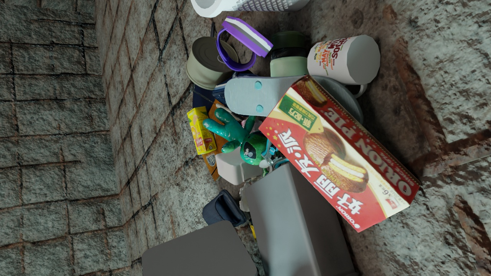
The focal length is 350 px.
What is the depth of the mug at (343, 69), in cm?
58.1
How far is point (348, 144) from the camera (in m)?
0.518
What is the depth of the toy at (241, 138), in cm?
78.9
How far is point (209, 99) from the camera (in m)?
0.883
